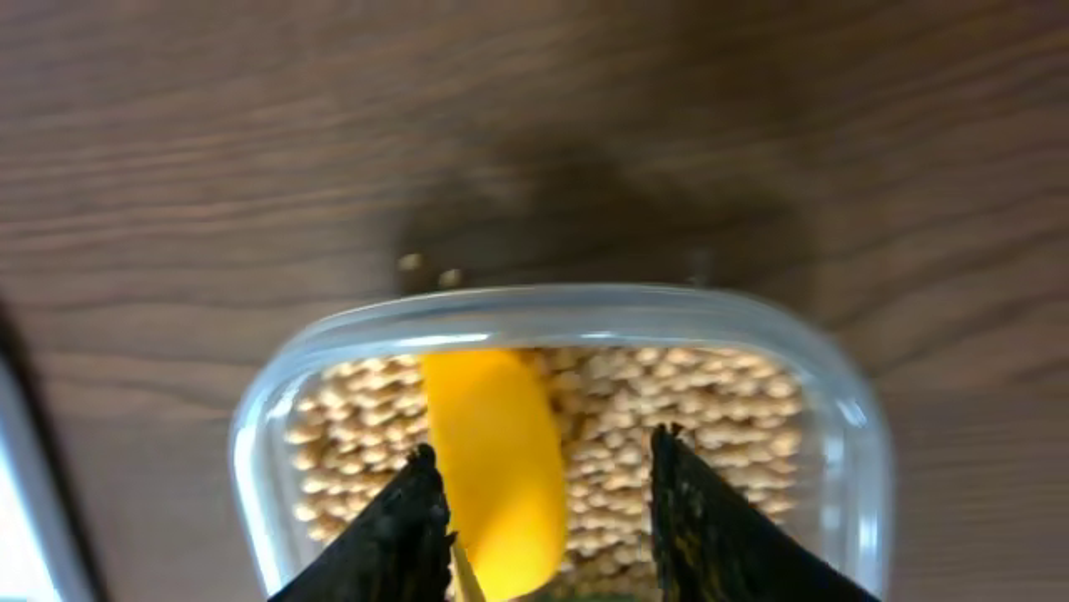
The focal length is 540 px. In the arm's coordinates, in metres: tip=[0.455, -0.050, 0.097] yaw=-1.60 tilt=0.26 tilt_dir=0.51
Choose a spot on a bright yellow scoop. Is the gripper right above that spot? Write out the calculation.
Bright yellow scoop: at (495, 440)
Going straight down, the gripper lands at: (558, 382)
Error right in the picture ~ -0.012 m
Error up in the picture ~ -0.003 m
Picture right, in the arm's axes = (cos(yaw), sin(yaw)) = (cos(-1.60), sin(-1.60)) = (-0.029, -1.000)
Picture up, in the arm's axes = (-sin(yaw), cos(yaw)) = (1.000, -0.029)
Move = error right * picture right + error up * picture up = -0.012 * (-0.029, -1.000) + (-0.003) * (1.000, -0.029) = (-0.003, 0.012) m
Goal = tip + move = (0.455, -0.050) + (-0.003, 0.012) = (0.452, -0.038) m
Length of the move = sqrt((-0.003)**2 + 0.012**2) = 0.012 m
Lined up (within 0.02 m)? 0.012 < 0.02, so yes
